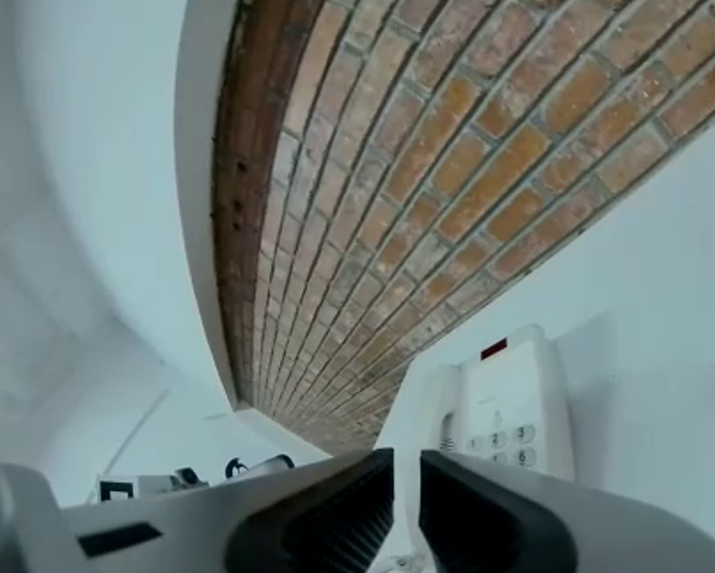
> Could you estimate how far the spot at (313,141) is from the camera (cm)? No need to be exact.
47 cm.
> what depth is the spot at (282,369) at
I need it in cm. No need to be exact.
125 cm.
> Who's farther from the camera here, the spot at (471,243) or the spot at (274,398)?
The spot at (274,398).
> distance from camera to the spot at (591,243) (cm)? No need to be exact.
28 cm.
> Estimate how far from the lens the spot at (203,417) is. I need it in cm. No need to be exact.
203 cm.
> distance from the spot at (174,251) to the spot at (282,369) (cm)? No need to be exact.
75 cm.
